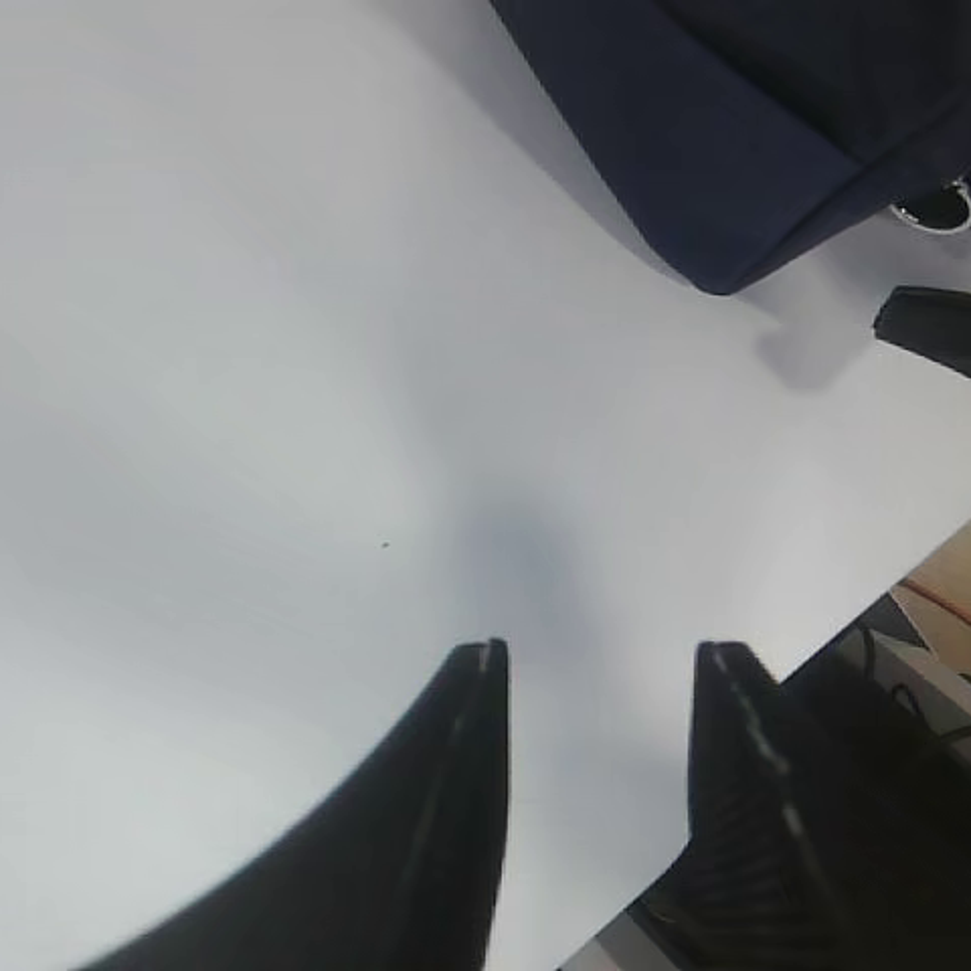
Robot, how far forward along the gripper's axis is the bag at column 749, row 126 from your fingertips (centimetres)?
19.2 cm

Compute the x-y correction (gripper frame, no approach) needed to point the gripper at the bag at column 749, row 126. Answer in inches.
right by 1.7 in, up by 2.3 in

